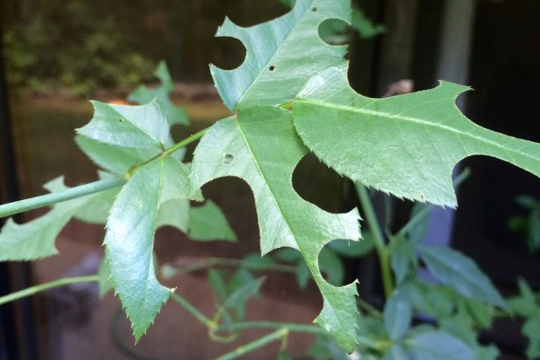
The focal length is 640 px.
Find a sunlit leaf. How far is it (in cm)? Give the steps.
Location: (140, 238)
Opposite edges: (135, 340), (154, 160)
Span in the image = √((154 - 135)² + (340 - 160)²) = 181 px
Real span ≈ 3.8 cm
Depth = focal length × real span / span in the image = 640 × 3.8 / 181 = 13.4 cm
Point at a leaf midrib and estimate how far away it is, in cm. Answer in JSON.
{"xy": [436, 126], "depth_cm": 12.7}
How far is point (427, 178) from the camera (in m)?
0.12
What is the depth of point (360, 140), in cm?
12.9
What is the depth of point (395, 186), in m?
0.12
